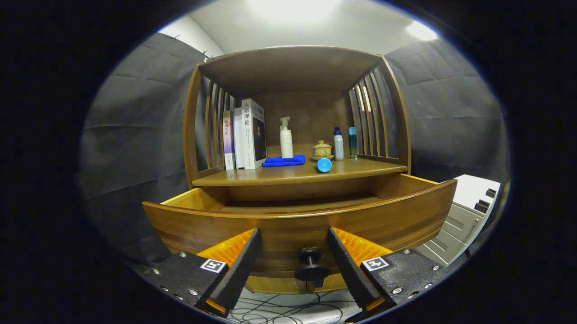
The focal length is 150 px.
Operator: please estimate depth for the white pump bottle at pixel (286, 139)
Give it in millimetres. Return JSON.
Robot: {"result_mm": 509}
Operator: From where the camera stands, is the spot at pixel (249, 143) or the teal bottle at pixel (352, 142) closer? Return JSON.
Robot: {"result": "spot at pixel (249, 143)"}
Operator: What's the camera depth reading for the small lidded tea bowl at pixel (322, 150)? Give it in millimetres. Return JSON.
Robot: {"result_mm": 499}
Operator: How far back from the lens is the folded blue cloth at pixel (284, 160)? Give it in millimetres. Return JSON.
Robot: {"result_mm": 471}
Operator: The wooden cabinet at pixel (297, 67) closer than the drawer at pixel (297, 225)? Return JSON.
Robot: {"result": false}
